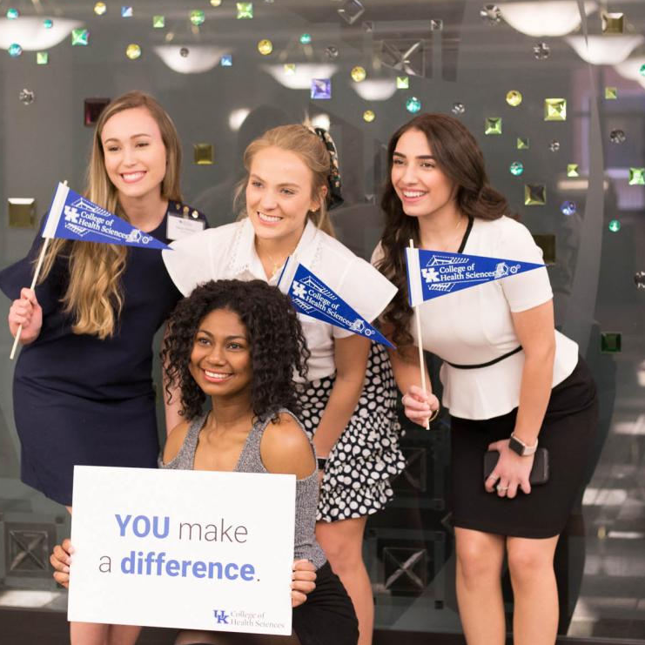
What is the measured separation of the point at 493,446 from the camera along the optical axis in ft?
9.87

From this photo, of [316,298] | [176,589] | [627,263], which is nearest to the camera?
[176,589]

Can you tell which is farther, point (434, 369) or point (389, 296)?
point (434, 369)

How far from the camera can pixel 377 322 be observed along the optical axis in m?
3.00

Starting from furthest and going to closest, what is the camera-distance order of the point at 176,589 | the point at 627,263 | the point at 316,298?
the point at 627,263 > the point at 316,298 > the point at 176,589

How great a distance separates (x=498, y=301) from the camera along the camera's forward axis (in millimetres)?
2860

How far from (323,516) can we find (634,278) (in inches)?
50.6

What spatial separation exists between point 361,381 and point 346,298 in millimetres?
244

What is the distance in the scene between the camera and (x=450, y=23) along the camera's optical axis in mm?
3398

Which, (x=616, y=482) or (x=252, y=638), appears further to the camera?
(x=616, y=482)

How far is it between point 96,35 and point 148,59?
0.20 meters

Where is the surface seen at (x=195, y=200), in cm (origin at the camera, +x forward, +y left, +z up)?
(353, 43, 41)

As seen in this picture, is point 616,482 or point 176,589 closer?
point 176,589

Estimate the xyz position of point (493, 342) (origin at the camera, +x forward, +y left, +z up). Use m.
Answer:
(2.89, -0.47, -0.06)

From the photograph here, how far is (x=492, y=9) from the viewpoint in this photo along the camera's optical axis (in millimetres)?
3387

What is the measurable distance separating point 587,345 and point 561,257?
0.30 m

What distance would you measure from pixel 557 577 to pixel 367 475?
873mm

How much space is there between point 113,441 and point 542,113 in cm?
171

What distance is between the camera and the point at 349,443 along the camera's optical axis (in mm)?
3047

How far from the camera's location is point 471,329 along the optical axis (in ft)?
9.42

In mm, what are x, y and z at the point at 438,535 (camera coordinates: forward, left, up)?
(3539, -390, -718)

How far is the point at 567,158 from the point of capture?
3.40 meters

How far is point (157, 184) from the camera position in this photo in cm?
301
